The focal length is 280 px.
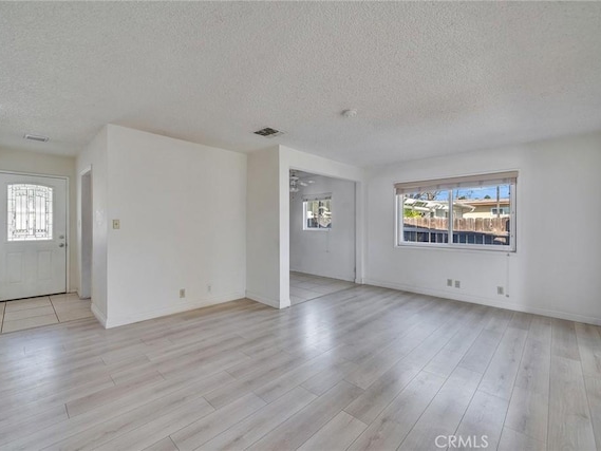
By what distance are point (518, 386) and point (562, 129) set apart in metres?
3.15

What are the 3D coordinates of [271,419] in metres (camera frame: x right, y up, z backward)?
(-0.19, -1.28, -1.86)

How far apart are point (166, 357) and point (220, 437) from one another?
4.17 feet

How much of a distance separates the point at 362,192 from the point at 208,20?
15.6 ft

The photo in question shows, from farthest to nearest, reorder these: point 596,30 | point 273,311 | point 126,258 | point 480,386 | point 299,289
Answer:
point 299,289
point 273,311
point 126,258
point 480,386
point 596,30

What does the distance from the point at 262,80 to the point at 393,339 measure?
9.65 feet

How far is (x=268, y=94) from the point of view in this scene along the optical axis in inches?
103

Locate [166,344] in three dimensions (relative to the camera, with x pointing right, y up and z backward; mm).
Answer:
(-1426, -1262, -2937)

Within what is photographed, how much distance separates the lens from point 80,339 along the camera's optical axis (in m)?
3.00

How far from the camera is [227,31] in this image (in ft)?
5.72

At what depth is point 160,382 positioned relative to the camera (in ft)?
7.37

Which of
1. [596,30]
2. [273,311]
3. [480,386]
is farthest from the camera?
[273,311]

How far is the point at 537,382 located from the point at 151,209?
4408 millimetres

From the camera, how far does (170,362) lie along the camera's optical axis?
257 cm

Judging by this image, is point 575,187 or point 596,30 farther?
point 575,187

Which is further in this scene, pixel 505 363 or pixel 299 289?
pixel 299 289

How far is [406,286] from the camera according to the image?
5.43 metres

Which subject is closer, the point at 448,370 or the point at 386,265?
the point at 448,370

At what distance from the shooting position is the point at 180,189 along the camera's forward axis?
13.2 ft

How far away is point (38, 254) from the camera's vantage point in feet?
15.4

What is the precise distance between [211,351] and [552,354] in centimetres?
340

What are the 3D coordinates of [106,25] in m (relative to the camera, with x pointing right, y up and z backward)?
(-1.18, 1.20, -1.66)

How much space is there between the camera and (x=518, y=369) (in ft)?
8.51
